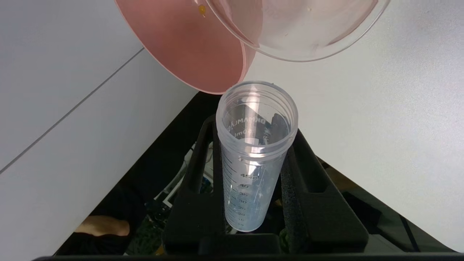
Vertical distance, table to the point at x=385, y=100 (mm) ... 0
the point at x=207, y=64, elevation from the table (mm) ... 50
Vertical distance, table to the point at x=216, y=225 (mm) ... 185
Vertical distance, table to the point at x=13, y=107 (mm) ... 213
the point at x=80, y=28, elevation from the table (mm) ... 96
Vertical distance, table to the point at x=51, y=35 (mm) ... 128
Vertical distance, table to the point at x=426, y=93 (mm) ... 0
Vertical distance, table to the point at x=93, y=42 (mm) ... 91
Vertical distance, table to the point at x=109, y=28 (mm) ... 61
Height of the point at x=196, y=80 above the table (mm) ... 72
